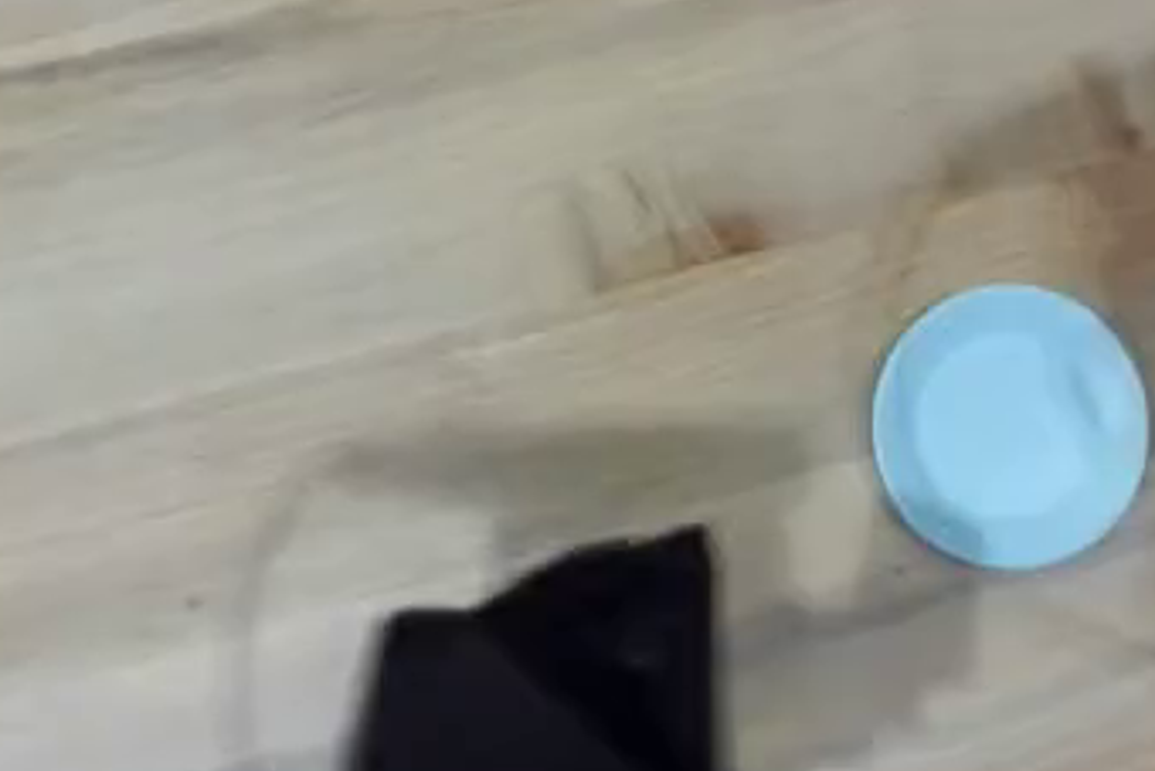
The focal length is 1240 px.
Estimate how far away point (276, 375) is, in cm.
47.4
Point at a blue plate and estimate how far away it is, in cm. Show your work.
Position in the image: (1014, 433)
Edges: (1012, 283), (1012, 568)
Size in pixels = 568 - 283 = 285 px
Actual size: about 11.5 cm
Distance = focal length * actual size / size in pixels = 1240 * 11.5 / 285 = 50.0 cm
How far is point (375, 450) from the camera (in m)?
0.477
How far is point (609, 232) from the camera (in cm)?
49.0
